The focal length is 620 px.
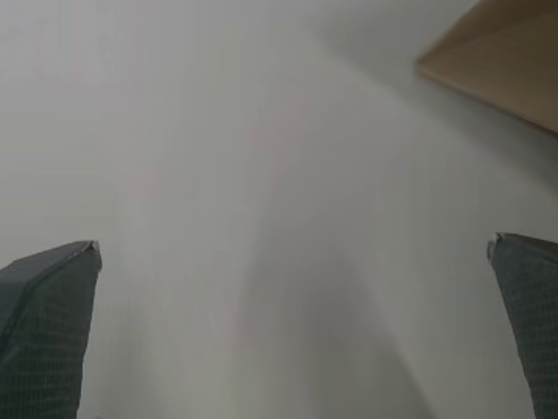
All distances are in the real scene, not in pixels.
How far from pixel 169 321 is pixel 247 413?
29 mm

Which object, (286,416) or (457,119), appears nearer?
(286,416)

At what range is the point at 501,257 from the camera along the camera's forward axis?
0.333ft

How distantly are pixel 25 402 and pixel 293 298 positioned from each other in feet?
0.263

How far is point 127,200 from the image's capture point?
16.7cm

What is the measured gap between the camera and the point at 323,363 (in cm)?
12.8

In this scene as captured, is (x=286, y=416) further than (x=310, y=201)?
No

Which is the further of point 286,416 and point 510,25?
point 510,25

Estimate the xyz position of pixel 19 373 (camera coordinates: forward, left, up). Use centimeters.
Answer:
(6.5, 2.8, -1.8)

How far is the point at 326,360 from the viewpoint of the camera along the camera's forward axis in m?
0.129

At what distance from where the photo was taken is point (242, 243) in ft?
0.502

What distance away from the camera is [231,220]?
0.159 m

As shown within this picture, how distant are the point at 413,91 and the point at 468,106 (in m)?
0.017

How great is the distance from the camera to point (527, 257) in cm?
9.2

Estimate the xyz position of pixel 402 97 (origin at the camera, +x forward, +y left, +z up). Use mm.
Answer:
(186, -36, 33)

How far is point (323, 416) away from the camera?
4.74 inches

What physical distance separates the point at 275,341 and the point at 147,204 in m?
0.056

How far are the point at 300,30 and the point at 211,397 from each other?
13.4 centimetres

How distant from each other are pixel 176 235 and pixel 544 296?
0.094m

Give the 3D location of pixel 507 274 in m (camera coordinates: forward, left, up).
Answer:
(0.099, -0.036, -0.010)

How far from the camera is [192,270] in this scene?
5.84 inches
